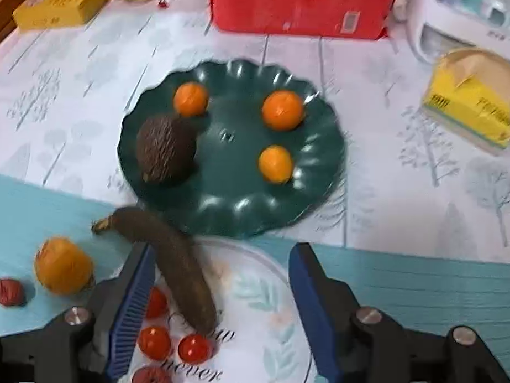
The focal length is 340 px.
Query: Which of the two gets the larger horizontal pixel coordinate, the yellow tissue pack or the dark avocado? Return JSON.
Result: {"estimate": "the yellow tissue pack"}
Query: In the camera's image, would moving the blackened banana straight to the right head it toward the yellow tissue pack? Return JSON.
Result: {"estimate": "yes"}
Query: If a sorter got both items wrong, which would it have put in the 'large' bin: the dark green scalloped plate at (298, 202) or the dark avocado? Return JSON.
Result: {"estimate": "the dark avocado"}
